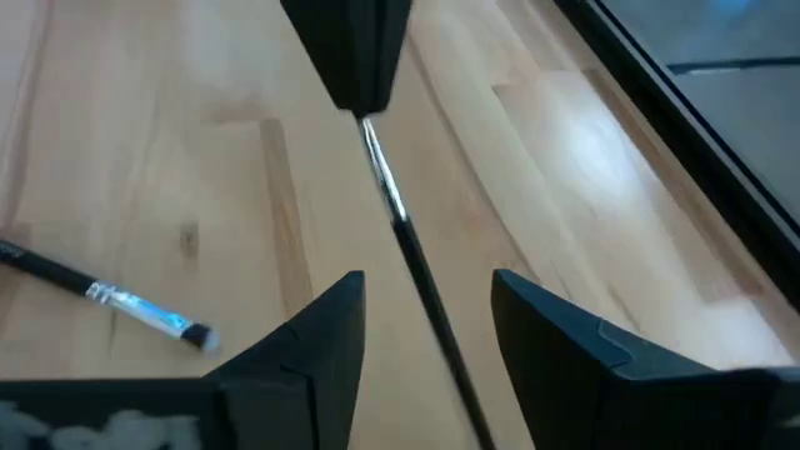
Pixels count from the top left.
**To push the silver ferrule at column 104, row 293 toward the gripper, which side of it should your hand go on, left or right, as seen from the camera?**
Left.

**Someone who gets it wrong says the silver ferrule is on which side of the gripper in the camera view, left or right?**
Right.

